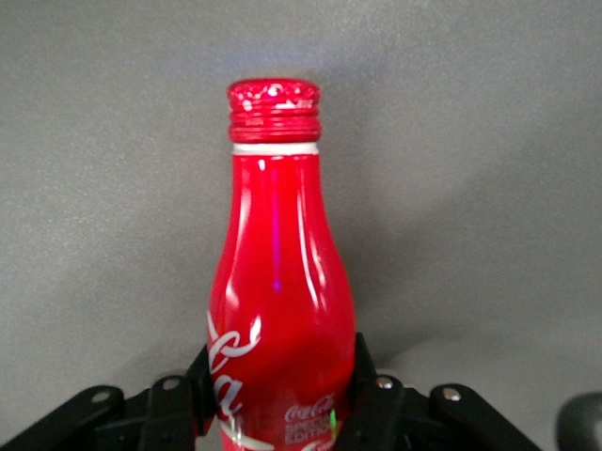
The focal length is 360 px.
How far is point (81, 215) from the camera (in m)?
0.140
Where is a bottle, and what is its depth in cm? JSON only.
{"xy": [280, 319], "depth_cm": 10.0}
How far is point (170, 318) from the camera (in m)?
0.152
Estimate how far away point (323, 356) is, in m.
0.104
